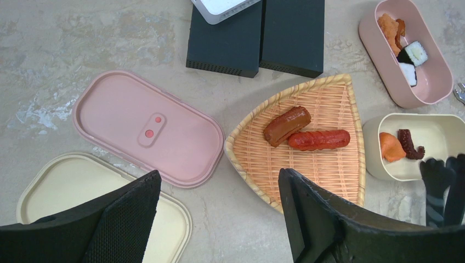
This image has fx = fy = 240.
> To tow the red sausage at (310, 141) toward the nearer side edge of the picture, do you pull it right?
(A) no
(B) yes
B
> Measuring x from the photo's centre, increasing to the left, is the red sausage's horizontal error positive or negative?
(A) negative
(B) positive
A
